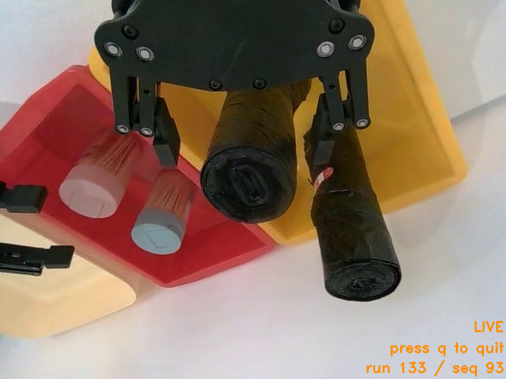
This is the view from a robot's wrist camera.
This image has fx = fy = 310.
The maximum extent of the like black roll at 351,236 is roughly 123 millimeters.
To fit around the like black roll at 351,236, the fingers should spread 46 millimeters.
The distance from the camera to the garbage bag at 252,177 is 140 millimeters.
